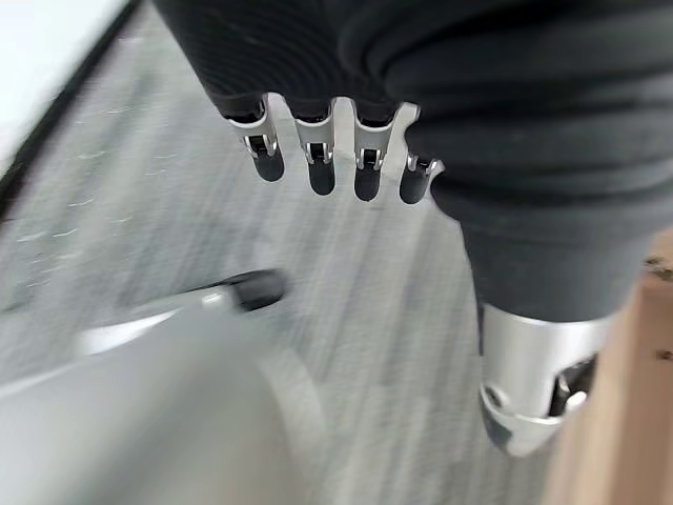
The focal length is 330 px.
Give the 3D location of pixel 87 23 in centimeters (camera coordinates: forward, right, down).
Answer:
(51.0, -39.8, -38.3)

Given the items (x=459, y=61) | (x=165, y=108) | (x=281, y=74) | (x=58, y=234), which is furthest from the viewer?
(x=165, y=108)

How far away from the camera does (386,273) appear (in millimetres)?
691

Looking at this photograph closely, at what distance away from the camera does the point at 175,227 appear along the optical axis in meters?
0.56

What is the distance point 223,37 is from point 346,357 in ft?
2.00

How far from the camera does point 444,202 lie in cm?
7.1

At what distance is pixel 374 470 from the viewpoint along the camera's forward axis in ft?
2.08

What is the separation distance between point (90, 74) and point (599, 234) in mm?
750

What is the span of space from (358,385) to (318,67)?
627 millimetres

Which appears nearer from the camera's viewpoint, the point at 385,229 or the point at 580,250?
the point at 580,250

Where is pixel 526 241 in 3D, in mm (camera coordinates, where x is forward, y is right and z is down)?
(61, 33, -5)

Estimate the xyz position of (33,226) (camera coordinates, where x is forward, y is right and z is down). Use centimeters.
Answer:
(49.7, -46.6, -6.7)

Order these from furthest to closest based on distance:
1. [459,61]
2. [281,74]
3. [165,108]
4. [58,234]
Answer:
[165,108], [58,234], [281,74], [459,61]

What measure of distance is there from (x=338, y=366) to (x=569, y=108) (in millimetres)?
620

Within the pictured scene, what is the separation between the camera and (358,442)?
62.8 cm

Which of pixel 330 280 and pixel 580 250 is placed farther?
pixel 330 280

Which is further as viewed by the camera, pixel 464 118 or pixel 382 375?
pixel 382 375

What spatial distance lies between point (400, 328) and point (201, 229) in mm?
426

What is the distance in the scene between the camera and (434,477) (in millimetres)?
677

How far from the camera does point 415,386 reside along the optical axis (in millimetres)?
685

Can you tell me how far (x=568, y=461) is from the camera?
76.7 cm

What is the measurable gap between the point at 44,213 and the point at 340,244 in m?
0.47

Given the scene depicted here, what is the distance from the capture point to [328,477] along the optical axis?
602 millimetres
